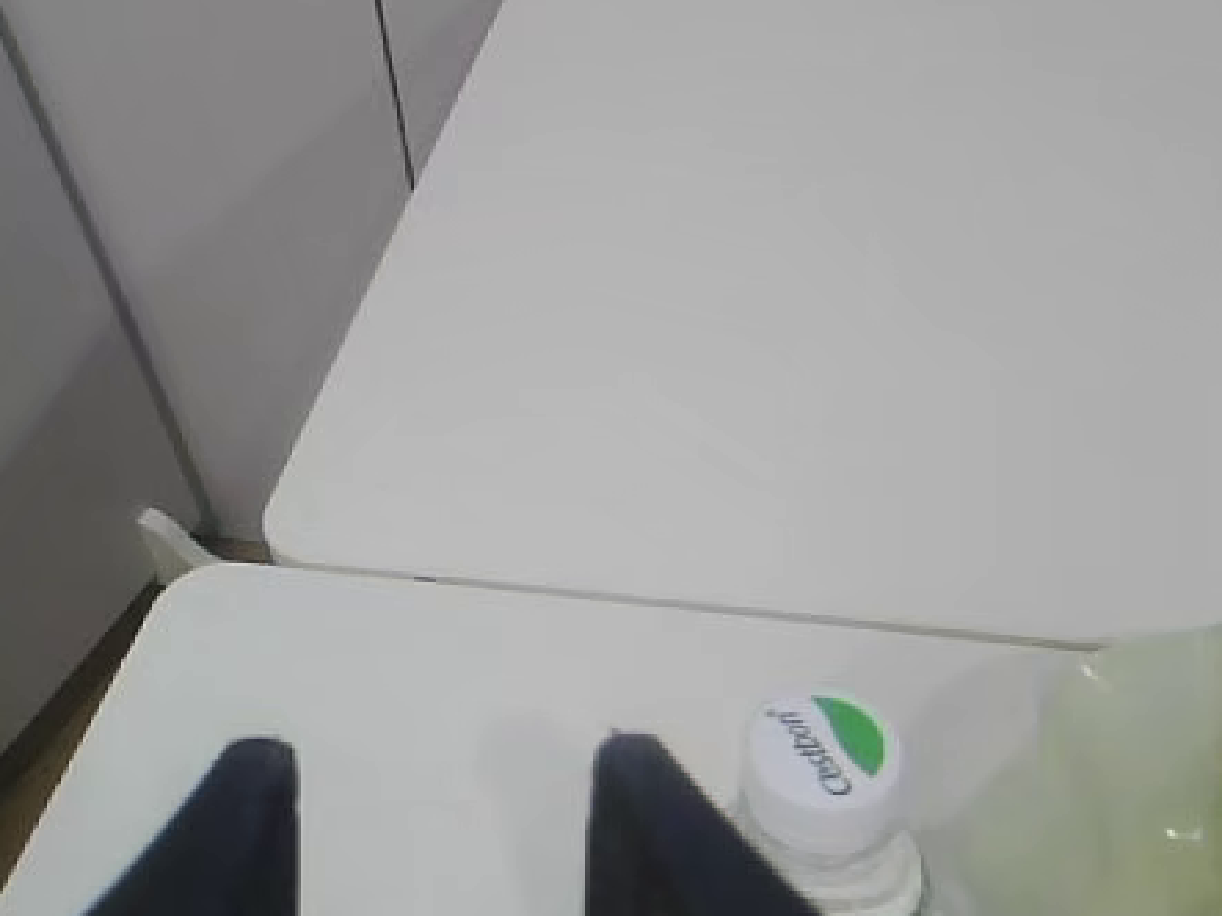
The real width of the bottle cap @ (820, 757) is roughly 3.0 centimeters.
